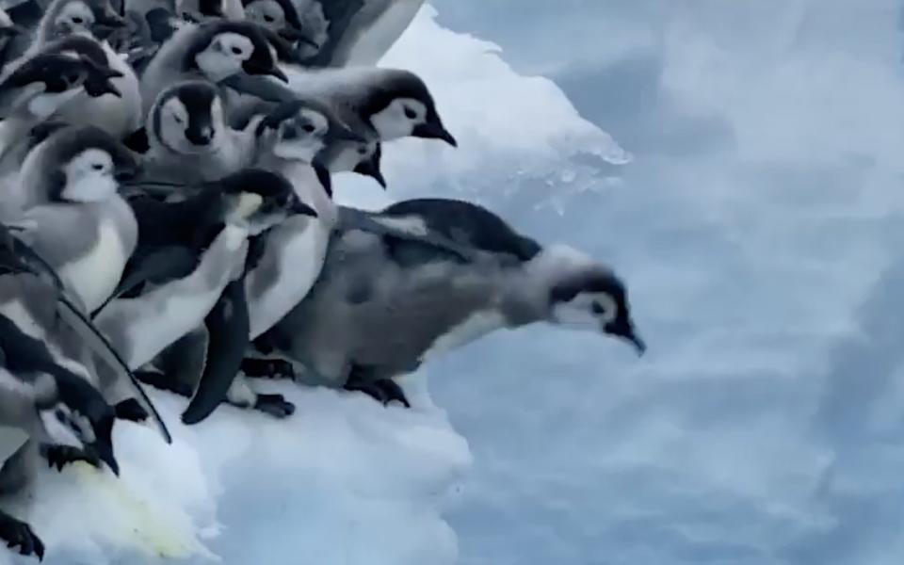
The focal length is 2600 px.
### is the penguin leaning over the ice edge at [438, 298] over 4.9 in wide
Yes.

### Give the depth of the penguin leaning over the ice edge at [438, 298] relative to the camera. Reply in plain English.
Along the camera's viewing axis, the penguin leaning over the ice edge at [438, 298] is 398.5 cm out.

